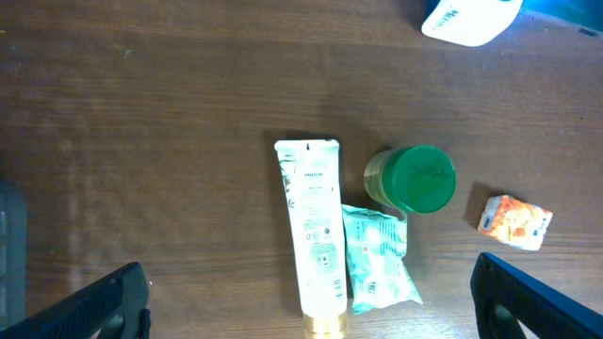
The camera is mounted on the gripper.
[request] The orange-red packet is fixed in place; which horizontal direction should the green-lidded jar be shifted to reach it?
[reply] Right.
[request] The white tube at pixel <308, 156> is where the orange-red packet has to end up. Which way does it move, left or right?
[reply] Left.
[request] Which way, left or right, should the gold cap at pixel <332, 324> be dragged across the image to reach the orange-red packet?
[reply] Right.
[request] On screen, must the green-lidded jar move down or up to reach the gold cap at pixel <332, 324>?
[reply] Down.
